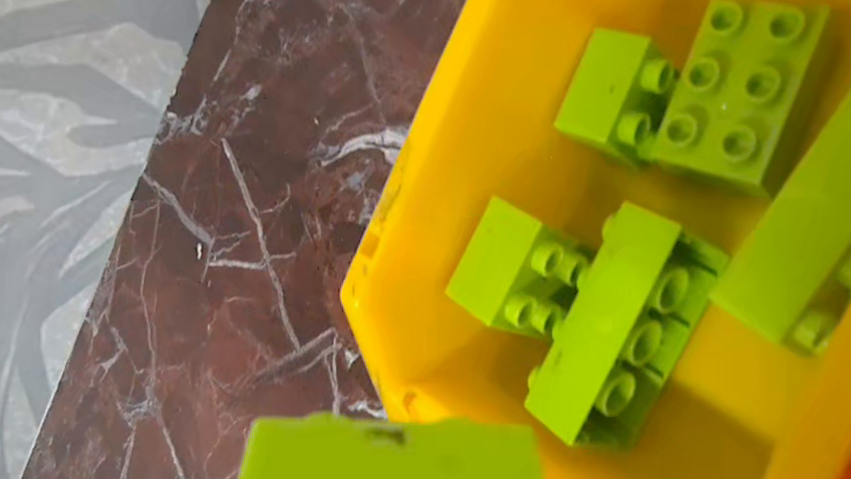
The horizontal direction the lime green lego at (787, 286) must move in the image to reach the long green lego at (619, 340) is left.
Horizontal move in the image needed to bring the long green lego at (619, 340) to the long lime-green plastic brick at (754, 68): right.
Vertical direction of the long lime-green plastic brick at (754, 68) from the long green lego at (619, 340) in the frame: up
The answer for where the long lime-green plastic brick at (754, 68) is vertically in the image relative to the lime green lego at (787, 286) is up.
